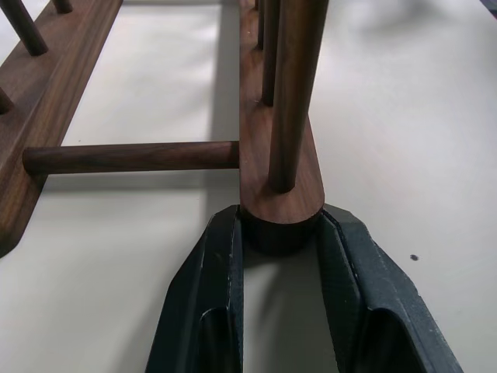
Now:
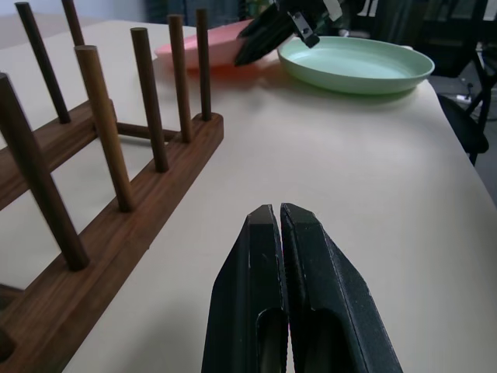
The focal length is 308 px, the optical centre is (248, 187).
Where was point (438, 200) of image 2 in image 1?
[439, 26]
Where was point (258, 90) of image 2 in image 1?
out of view
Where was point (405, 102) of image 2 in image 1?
out of view
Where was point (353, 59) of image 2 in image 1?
out of view
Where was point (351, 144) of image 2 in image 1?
out of view
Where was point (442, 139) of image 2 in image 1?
out of view
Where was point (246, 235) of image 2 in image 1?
on the gripper
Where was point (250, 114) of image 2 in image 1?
out of view
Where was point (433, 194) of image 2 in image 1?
[433, 21]
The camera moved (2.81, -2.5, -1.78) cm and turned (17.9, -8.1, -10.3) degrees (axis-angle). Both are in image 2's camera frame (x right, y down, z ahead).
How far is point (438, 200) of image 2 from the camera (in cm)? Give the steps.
In image 1: (439, 26)
Lens distortion: small
With the camera's turn undone = (439, 26) rotated by (-17.9, 8.1, 10.3) degrees = (502, 163)
Disparity in x = 502 - 438 = 64 px
Pixels from centre = 502 - 248 = 254 px
Depth = (focal length × move right - pixels from centre × move ahead) / disparity = (308 × 2.81 - 254 × (-1.78)) / 64 = (865.48 - (-452.12)) / 64 = 1317.6 / 64 = 20.6 cm
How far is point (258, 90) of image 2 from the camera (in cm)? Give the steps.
In image 1: out of view, so can't triangulate
Estimated depth ≈ 34.7 cm
